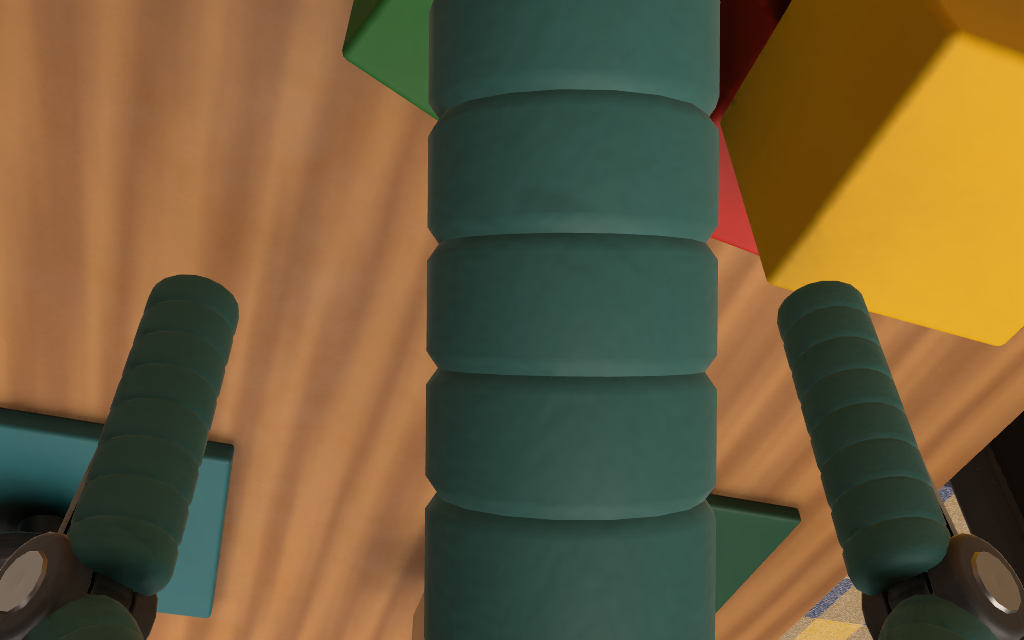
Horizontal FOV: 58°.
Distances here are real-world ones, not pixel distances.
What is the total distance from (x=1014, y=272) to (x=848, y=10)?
57mm

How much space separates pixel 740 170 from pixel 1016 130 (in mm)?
56

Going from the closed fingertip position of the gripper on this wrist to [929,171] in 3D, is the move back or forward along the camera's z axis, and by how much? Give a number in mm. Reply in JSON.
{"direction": "forward", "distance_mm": 27}

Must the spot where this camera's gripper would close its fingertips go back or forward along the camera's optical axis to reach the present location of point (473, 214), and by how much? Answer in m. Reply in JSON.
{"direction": "back", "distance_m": 0.089}

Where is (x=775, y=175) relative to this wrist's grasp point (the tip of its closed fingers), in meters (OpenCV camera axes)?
(0.050, -0.005, 0.051)

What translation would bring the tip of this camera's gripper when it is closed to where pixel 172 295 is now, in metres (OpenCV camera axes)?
(-0.052, 0.019, 0.011)

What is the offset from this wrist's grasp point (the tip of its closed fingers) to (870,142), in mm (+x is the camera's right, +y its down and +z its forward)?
(58, -7, 24)

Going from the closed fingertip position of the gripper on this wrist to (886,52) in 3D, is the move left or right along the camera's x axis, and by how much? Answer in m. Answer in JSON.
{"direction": "right", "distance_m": 0.061}

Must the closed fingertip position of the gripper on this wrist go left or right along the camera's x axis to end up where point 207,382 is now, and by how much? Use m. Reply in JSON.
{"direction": "left", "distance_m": 0.045}

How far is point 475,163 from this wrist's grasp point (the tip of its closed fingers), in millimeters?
90

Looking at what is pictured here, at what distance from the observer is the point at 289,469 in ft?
1.311

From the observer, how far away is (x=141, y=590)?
0.120 m

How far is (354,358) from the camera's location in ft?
1.148

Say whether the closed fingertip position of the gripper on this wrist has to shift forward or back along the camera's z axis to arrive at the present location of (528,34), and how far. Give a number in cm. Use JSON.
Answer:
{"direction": "back", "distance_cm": 9.0}

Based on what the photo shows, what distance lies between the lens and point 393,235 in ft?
1.009

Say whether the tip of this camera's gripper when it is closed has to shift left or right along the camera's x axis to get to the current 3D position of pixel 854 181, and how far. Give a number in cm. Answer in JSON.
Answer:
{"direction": "right", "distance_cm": 5.7}

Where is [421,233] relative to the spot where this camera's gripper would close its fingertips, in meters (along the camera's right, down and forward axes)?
(-0.030, -0.006, 0.178)

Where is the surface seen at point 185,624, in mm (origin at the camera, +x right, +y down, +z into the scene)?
(-175, 163, 498)

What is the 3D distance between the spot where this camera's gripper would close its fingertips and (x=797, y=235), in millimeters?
64

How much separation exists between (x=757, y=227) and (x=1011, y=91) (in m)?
0.051
